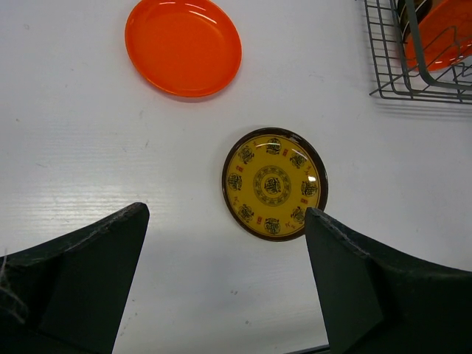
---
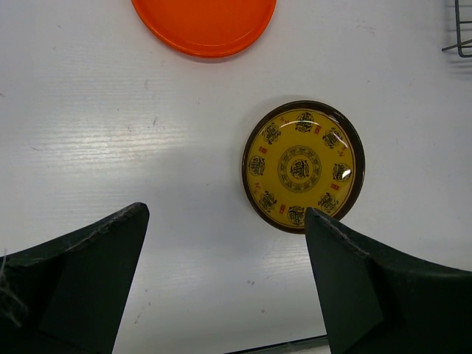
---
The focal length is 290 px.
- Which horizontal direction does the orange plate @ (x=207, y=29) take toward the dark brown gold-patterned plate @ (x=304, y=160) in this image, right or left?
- right
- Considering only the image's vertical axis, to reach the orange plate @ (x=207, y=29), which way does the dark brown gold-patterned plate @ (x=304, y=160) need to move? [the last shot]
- up
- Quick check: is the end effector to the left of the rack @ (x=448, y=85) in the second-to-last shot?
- yes
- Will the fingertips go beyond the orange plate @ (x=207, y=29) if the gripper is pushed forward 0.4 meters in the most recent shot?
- yes
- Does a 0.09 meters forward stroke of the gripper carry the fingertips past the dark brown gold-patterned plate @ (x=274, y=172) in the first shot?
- no
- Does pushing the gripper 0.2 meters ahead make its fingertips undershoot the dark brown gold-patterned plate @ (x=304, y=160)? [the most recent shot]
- no
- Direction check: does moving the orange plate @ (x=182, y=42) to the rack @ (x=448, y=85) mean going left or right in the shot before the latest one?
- right
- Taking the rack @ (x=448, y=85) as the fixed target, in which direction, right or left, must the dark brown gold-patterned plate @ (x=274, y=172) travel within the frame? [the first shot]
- right
